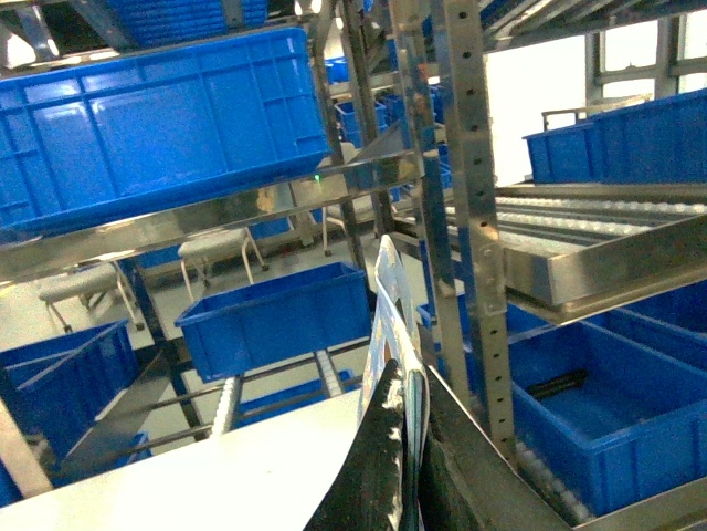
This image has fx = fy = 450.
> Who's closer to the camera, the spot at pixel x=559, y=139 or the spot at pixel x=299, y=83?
Pretty sure it's the spot at pixel x=299, y=83.
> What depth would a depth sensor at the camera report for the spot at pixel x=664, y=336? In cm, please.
The spot at pixel x=664, y=336 sits about 113.2 cm away.
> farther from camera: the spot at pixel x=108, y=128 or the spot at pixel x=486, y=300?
The spot at pixel x=486, y=300 is farther.
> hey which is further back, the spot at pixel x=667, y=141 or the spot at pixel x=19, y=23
The spot at pixel x=19, y=23 is further away.
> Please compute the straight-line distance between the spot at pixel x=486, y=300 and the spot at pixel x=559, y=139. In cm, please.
I get 81.4 cm.
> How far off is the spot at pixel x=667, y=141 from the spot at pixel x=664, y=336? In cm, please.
approx 51.8 cm
